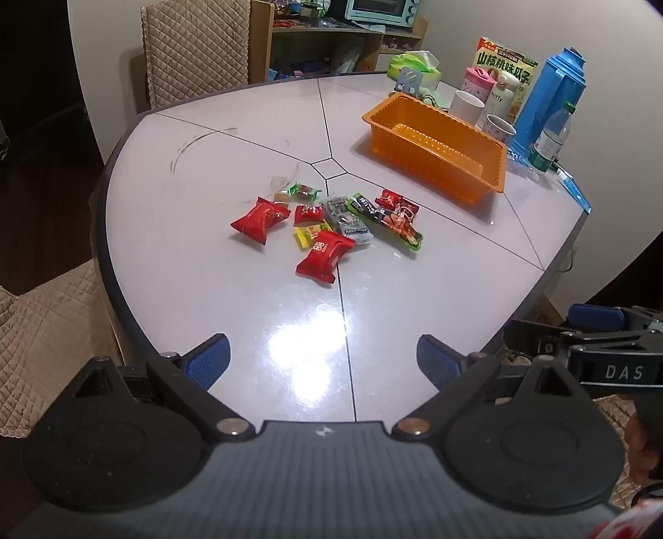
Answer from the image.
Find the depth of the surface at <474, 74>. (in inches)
26.0 inches.

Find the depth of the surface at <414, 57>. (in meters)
0.760 meters.

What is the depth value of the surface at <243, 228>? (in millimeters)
377 millimeters.

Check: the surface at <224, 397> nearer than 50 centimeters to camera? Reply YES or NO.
YES.

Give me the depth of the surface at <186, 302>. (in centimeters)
33.3 centimeters.

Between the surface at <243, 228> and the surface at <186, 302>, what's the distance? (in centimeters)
11.5 centimeters.

